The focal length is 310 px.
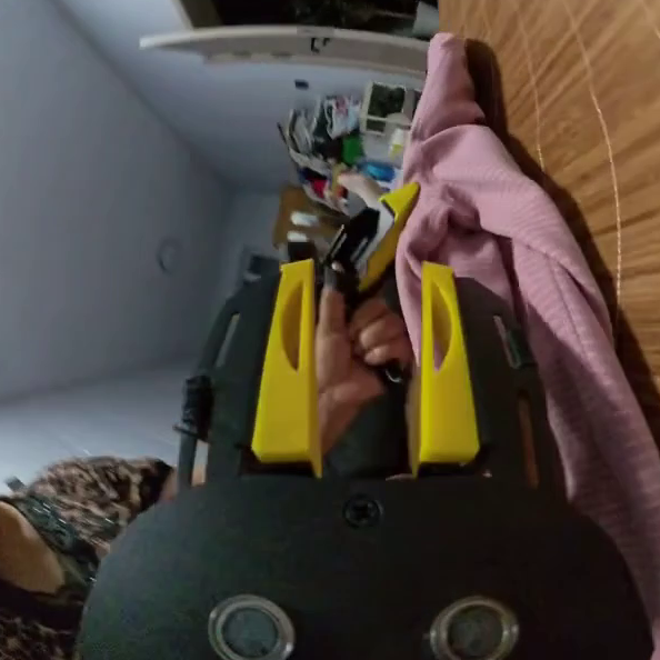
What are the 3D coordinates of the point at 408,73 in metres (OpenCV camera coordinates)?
(0.534, -1.877, 1.743)

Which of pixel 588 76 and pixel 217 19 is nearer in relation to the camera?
pixel 588 76

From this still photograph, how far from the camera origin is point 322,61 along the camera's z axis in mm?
1772

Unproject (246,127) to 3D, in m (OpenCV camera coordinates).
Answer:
(-0.976, -2.126, 2.854)

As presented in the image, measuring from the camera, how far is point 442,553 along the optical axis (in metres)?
0.04

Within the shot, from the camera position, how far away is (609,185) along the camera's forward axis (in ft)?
0.42

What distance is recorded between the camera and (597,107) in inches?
4.78

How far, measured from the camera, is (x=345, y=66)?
179.0 cm

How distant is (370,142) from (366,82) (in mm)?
500

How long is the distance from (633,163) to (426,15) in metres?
3.16

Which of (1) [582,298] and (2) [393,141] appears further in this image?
(2) [393,141]

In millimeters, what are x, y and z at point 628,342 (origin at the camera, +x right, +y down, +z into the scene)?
(160, 15, 120)

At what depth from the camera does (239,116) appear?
8.675 feet

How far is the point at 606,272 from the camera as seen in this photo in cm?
13.8

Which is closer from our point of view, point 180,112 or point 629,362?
point 629,362

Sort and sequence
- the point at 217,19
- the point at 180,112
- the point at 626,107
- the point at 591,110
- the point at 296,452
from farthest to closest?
the point at 180,112 → the point at 217,19 → the point at 591,110 → the point at 626,107 → the point at 296,452

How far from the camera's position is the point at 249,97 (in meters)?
2.32

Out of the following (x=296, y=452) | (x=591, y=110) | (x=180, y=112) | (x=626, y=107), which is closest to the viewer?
(x=296, y=452)

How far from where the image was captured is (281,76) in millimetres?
1979

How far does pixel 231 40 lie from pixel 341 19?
1.19 meters

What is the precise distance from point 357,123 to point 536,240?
8.073 feet

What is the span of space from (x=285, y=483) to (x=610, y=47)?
28.4 centimetres

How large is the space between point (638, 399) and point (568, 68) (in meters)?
0.25
